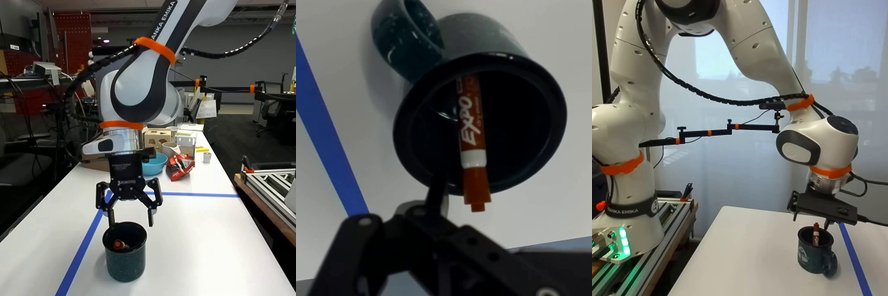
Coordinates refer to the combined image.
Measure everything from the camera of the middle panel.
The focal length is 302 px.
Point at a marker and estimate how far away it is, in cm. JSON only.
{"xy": [472, 123], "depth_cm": 19.4}
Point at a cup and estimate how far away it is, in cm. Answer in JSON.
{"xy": [477, 35], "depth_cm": 17.5}
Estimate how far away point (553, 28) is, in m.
0.240
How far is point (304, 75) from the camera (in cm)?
24.0
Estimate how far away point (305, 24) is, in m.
0.217
